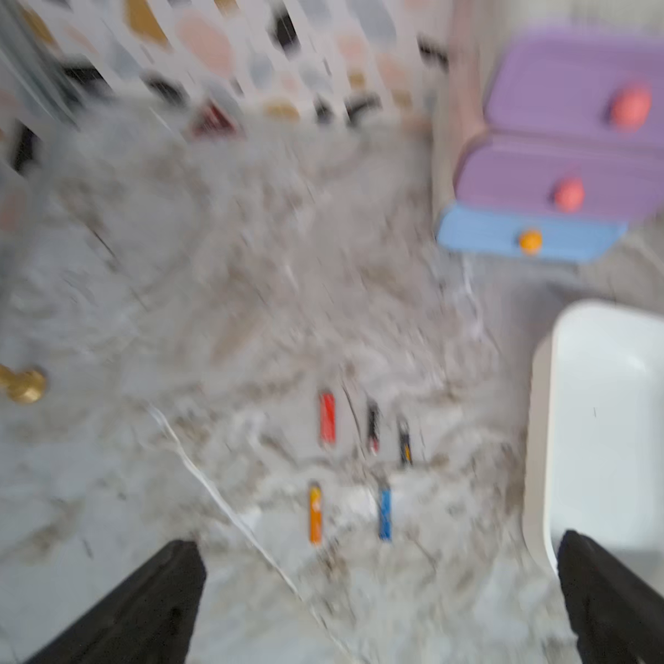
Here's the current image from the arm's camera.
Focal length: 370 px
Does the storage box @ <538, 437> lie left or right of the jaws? Pretty sure it's right.
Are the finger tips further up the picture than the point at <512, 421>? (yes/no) No.
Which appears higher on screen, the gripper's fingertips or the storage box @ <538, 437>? The storage box @ <538, 437> is higher in the photo.
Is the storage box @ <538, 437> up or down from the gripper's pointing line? It's down in the gripper's frame.
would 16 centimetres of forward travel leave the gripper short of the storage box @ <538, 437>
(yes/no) yes
